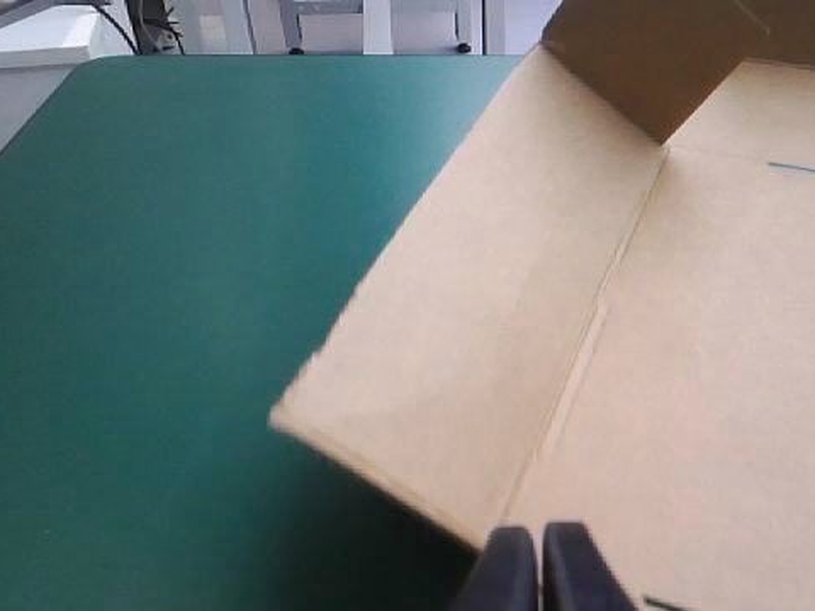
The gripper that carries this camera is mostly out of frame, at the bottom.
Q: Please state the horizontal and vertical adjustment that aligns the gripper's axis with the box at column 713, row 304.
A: 81 millimetres to the right; 34 millimetres down
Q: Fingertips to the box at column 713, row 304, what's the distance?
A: approximately 269 millimetres
